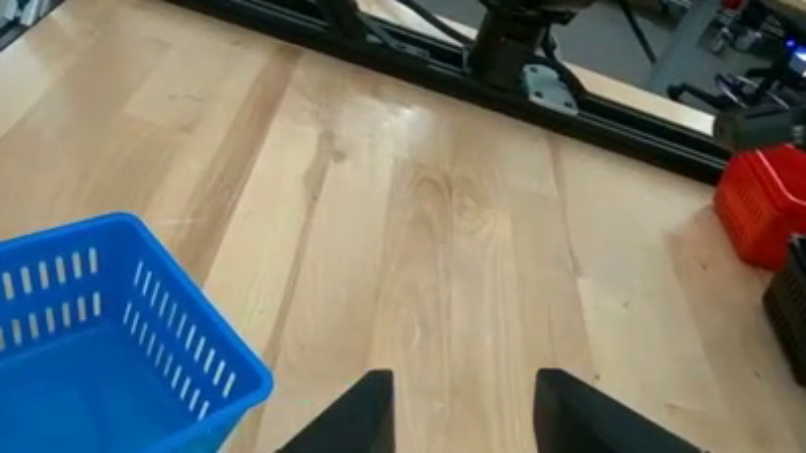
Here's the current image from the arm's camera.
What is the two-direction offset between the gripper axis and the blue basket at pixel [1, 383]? 17.9cm to the left / 7.9cm down
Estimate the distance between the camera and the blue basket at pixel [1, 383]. around 27.1cm
